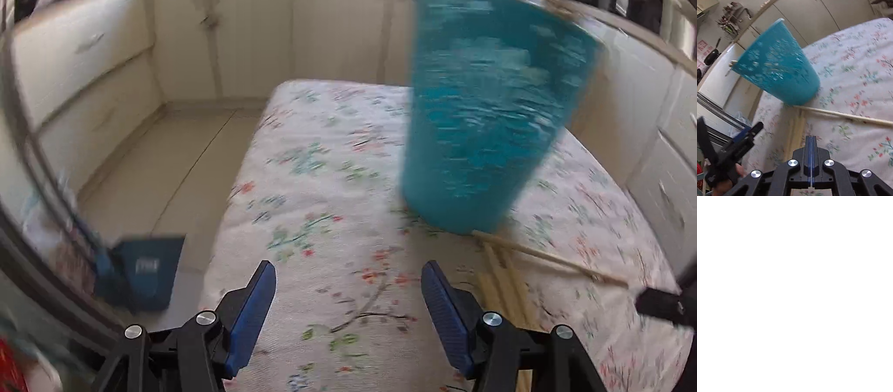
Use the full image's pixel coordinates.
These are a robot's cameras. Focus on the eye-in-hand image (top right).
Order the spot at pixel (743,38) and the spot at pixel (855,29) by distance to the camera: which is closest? Should be the spot at pixel (855,29).
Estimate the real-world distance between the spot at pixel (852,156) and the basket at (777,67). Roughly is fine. Approximately 17 centimetres.
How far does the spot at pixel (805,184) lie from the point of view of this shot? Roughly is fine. Around 6 centimetres.
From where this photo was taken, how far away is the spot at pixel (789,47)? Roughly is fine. 18 centimetres or so.
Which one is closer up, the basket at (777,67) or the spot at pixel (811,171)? the spot at pixel (811,171)
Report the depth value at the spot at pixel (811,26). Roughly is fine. Its depth is about 96 centimetres.
